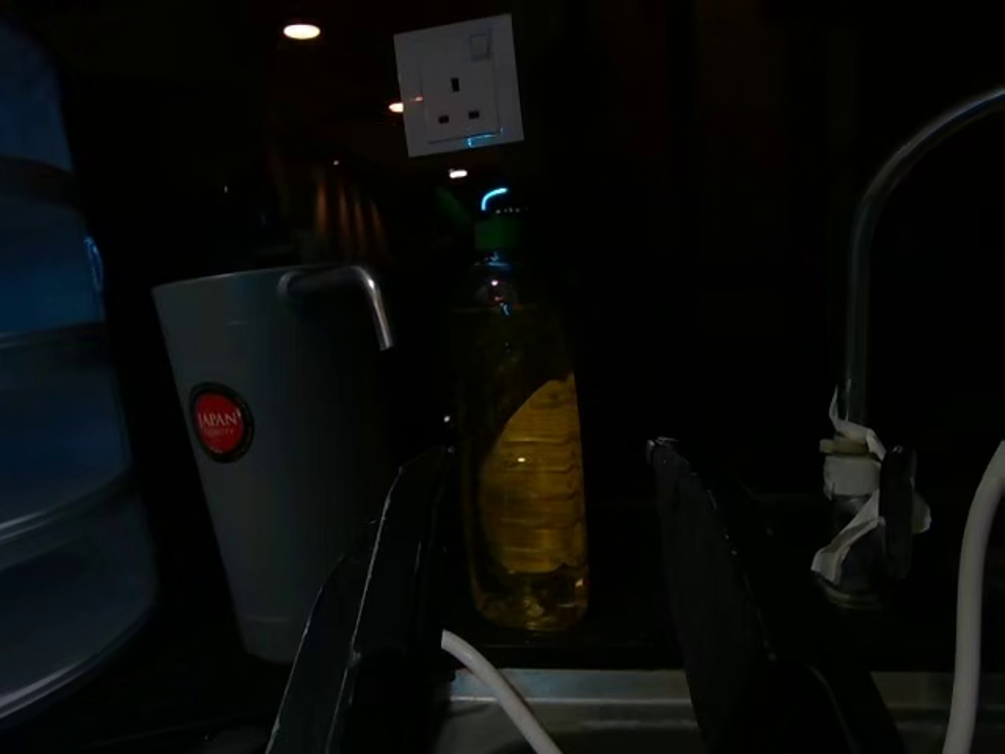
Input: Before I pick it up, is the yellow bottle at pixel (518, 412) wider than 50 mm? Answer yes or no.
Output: yes
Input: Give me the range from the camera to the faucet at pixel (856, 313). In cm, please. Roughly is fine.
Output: around 36 cm
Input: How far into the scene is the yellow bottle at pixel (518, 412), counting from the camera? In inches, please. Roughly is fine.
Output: around 16 in
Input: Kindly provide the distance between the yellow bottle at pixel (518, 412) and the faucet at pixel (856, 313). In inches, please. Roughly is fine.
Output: around 8 in
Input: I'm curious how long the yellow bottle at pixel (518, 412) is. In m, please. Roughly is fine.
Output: around 0.27 m
